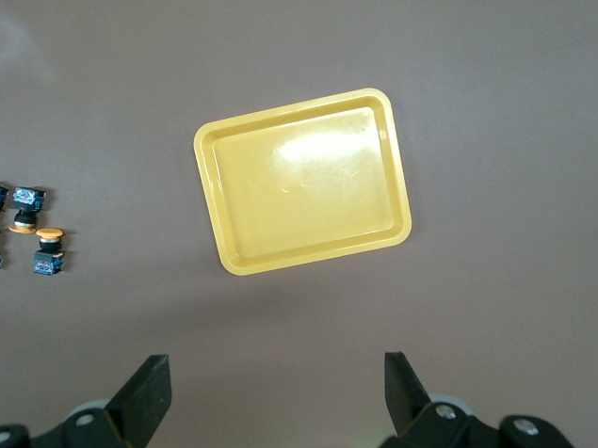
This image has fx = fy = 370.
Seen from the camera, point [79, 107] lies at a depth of 637 millimeters.
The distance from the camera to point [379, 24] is 602 millimeters.
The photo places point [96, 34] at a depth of 621 millimeters.
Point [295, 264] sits 652 millimeters from the camera.
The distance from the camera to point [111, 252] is 666 millimeters.
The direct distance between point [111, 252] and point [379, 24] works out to 615 millimeters.
